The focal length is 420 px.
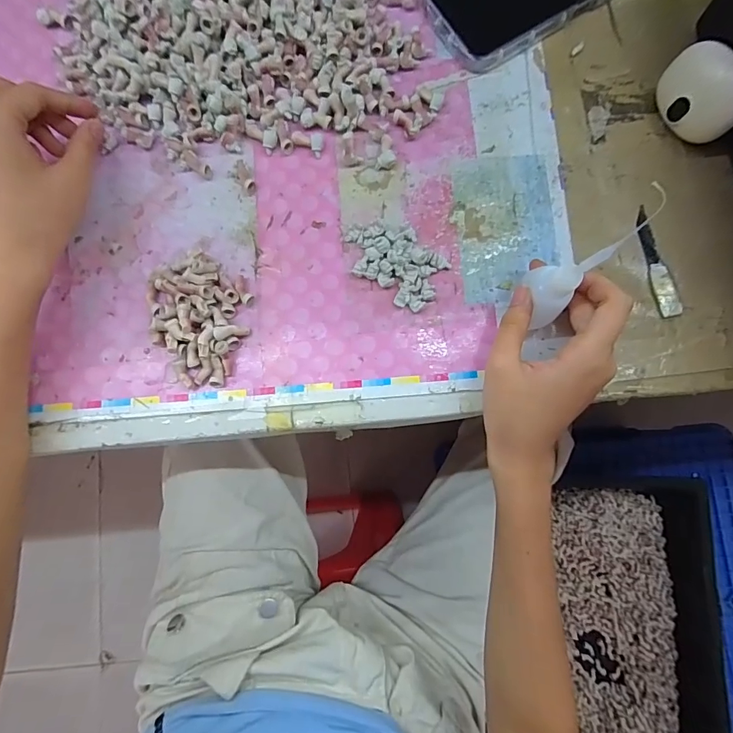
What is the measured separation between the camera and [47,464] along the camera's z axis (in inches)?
41.46

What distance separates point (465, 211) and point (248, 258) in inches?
6.29

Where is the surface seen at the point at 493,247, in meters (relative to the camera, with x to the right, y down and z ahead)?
(0.090, -0.084, 0.303)

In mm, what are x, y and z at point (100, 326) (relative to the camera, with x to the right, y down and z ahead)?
(-186, -27, 288)

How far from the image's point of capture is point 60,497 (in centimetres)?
106.7

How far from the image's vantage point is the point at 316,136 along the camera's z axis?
12.12 inches

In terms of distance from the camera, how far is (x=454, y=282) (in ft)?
0.979

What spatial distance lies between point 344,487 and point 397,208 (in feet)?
2.594

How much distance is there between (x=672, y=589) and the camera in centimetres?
66.0

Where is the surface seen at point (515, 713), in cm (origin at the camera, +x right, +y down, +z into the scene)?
(10.4, 24.3, 28.2)

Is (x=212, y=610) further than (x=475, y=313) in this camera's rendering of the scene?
Yes

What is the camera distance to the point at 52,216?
0.844 feet

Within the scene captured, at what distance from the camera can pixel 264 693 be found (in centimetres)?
34.3

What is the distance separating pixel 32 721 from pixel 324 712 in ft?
1.738

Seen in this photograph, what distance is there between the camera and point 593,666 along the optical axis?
2.179ft

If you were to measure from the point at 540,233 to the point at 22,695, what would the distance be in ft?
2.837

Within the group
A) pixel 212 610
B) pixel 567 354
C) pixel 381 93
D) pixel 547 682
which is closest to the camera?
pixel 567 354

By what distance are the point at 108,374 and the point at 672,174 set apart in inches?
16.72

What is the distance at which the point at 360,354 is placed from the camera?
0.947 feet

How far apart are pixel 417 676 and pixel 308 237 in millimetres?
398

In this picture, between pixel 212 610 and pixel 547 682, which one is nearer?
pixel 547 682

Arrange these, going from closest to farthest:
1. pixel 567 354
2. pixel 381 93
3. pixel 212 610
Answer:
pixel 567 354 < pixel 381 93 < pixel 212 610

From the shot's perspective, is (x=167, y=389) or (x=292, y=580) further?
(x=292, y=580)
